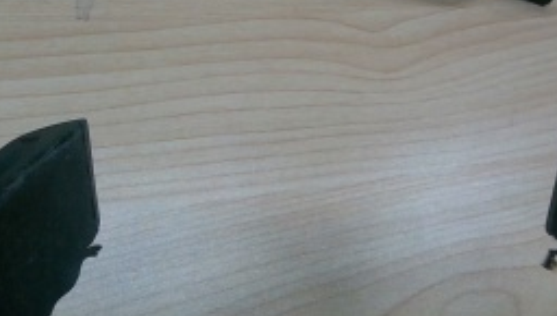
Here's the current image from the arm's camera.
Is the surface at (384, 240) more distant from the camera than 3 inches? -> yes
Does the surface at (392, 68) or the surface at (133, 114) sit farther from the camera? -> Farther: the surface at (392, 68)
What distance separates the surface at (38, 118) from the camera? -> Approximately 6.1 inches.
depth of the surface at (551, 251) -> Somewhere near 5.8 inches.
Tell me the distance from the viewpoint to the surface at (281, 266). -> Roughly 5.3 inches.
